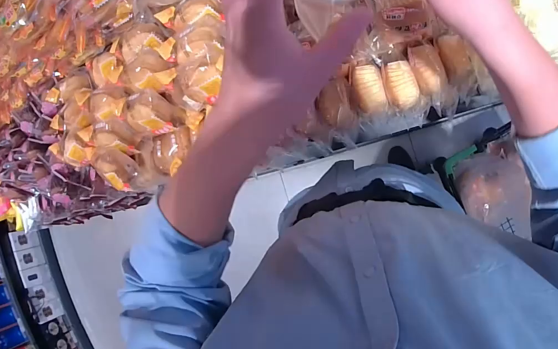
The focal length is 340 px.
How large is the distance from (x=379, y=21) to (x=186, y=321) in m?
0.408

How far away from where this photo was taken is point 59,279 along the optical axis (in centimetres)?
269.8

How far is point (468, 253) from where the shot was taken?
0.937 feet

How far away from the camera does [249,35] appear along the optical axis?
21.5 centimetres

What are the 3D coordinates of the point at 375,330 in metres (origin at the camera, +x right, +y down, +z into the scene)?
(0.068, 0.124, 0.239)

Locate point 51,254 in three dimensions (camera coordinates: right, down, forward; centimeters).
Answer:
(-220.4, 81.6, 267.4)

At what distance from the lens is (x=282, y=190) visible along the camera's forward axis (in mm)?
1582

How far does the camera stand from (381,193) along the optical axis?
0.430 m

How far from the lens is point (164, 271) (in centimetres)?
32.1

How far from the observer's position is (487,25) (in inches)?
7.29

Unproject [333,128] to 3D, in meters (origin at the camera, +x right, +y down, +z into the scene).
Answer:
(0.072, -0.061, 0.446)

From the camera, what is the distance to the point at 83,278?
2360 millimetres

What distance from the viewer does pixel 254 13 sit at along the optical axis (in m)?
0.206
